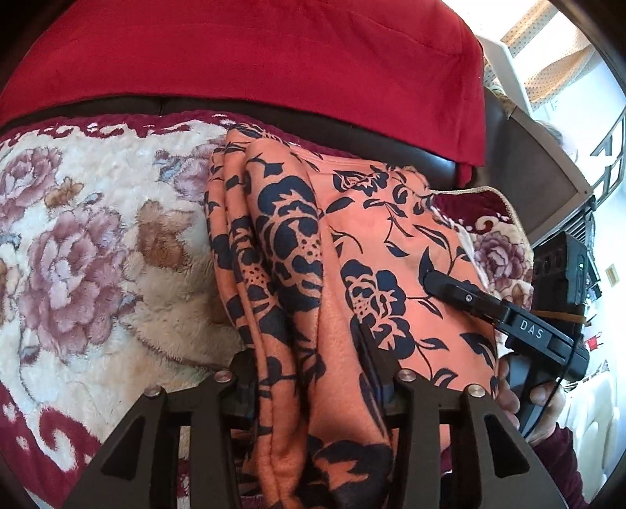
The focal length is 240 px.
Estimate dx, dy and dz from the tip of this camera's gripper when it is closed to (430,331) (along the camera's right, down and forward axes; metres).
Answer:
(0.077, 0.006, 0.008)

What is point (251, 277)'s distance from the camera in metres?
0.087

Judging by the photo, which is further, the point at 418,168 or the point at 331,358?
the point at 418,168

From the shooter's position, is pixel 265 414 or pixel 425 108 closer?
pixel 265 414

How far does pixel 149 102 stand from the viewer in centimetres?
22.4

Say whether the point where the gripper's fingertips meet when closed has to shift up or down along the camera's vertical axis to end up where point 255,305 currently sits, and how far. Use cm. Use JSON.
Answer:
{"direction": "up", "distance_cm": 2.2}

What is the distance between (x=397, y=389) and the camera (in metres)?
0.073

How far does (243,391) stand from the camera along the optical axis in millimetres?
71

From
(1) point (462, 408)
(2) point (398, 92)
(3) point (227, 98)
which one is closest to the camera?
(1) point (462, 408)

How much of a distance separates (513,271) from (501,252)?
0.167ft

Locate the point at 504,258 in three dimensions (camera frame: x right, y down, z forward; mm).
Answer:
(418, -22, 400)

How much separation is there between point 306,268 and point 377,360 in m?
0.043

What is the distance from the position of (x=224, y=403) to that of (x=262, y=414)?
0.51 inches

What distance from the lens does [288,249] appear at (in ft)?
0.263

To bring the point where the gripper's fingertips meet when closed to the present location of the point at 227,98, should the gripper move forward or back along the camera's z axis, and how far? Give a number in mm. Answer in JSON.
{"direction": "forward", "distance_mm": 128}

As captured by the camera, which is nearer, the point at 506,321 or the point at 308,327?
the point at 308,327

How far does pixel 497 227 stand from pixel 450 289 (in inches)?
16.51

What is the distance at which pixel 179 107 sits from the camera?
9.62 inches

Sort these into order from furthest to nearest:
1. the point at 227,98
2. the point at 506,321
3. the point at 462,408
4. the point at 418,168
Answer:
the point at 418,168
the point at 227,98
the point at 506,321
the point at 462,408

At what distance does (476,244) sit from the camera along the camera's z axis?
44.2 cm

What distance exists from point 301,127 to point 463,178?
0.399 metres

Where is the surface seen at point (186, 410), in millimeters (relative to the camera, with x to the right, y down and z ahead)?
(-41, 46, 60)

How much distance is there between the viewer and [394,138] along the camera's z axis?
0.364 meters

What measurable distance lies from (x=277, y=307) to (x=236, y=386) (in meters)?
0.032

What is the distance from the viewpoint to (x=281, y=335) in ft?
0.258

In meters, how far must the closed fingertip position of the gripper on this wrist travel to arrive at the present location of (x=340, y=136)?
0.317

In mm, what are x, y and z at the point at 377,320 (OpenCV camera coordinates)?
(37, 30, 132)
